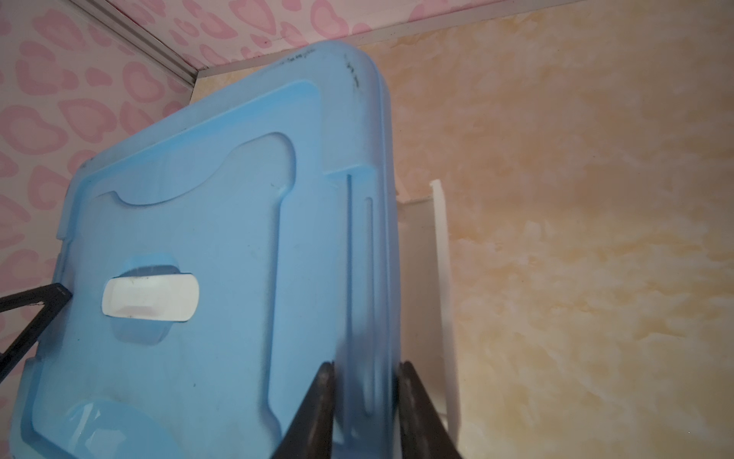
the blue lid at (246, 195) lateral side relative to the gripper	left
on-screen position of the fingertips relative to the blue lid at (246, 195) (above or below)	below
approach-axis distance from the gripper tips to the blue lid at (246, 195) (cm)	7
